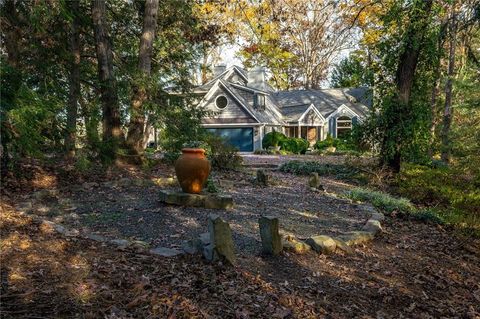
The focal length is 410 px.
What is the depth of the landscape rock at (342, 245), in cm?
591.0
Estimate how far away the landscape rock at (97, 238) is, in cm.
521.1
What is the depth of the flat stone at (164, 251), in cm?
481.6
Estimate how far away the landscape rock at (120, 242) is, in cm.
503.5
